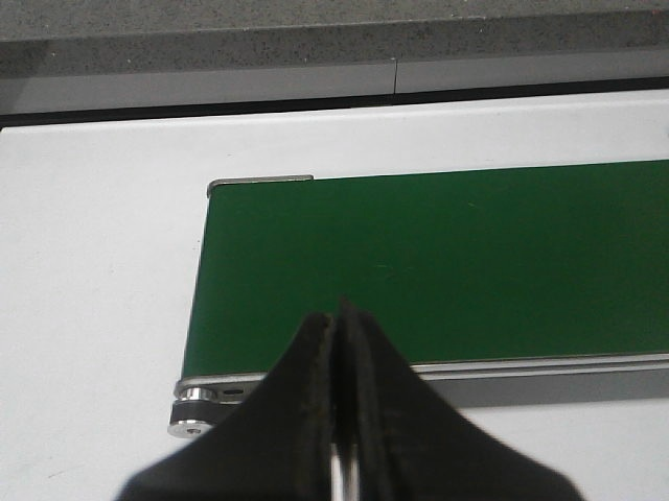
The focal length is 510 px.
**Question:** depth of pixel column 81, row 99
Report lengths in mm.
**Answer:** Around 524mm.

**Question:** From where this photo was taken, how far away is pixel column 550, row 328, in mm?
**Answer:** Around 301mm.

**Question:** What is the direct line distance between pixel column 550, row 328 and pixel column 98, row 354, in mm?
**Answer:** Around 305mm.

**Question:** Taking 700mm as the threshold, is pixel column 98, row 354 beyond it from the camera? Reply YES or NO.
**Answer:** NO.

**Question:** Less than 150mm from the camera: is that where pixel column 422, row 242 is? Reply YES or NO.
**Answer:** NO.

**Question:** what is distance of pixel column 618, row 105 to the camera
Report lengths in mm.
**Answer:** Around 527mm.

